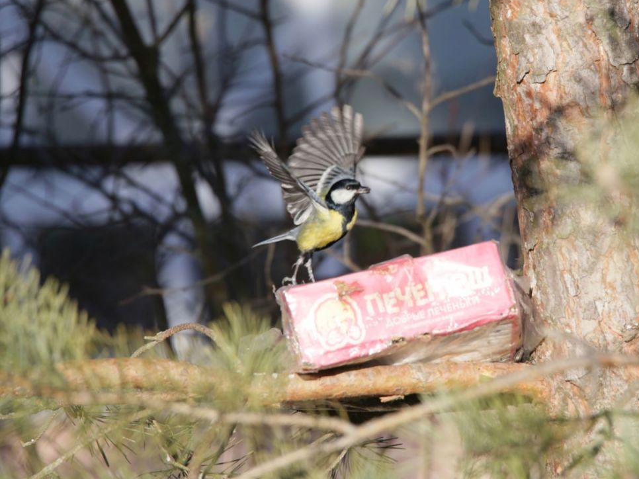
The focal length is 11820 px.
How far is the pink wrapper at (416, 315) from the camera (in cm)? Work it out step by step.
Edge pixels: (283, 335), (525, 294)
Physical span ≈ 21.7 cm
Apparent span = √((525 - 283)² + (335 - 294)²) = 245 px
Distance from the camera = focal length · physical span / apparent span = 11820 · 21.7 / 245 = 1046.9 cm
